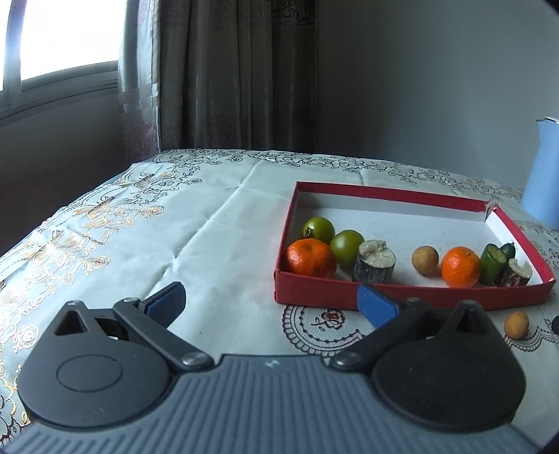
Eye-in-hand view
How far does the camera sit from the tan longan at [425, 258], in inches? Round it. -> 8 in
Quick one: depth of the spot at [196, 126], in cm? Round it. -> 68 cm
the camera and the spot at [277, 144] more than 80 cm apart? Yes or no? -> yes
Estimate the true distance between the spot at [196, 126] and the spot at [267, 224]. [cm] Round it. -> 50 cm
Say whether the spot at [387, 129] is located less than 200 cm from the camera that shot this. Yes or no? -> yes
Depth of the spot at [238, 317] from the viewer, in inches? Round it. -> 7 in
